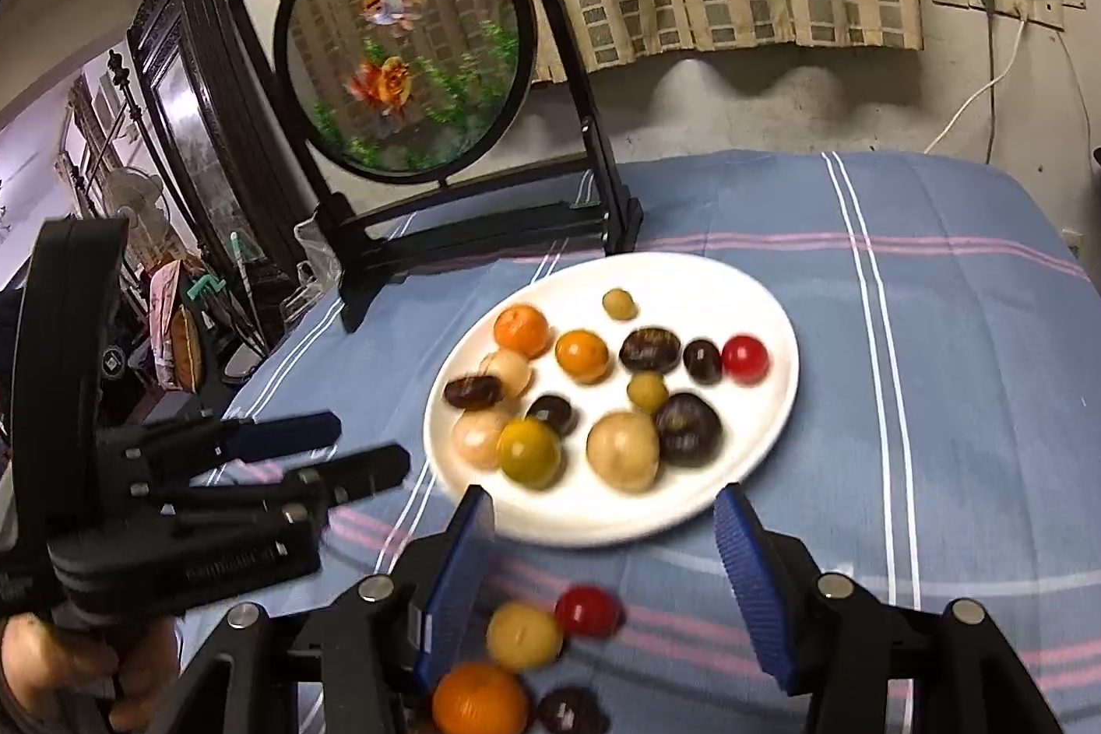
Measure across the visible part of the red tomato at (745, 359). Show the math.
Physical size ≈ 3.2 cm
Edges: (727, 341), (763, 377)
Size in the image = sqrt((763 - 727)^2 + (377 - 341)^2) = 51 px
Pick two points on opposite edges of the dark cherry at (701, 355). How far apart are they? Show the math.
Physical size ≈ 3.0 cm
Edges: (700, 338), (703, 384)
Size in the image = sqrt((703 - 700)^2 + (384 - 338)^2) = 46 px
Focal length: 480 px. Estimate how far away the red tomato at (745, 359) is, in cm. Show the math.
Depth = focal length * physical size / size in the image = 480 * 3.2 / 51 = 30.1 cm
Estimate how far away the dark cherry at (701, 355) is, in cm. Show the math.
Depth = focal length * physical size / size in the image = 480 * 3.0 / 46 = 31.3 cm
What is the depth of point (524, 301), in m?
0.402
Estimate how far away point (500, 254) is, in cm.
52.3
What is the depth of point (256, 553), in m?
0.091
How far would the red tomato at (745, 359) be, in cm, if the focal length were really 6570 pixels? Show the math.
Depth = focal length * physical size / size in the image = 6570 * 3.2 / 51 = 412.2 cm
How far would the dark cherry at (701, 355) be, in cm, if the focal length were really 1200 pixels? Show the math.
Depth = focal length * physical size / size in the image = 1200 * 3.0 / 46 = 78.3 cm
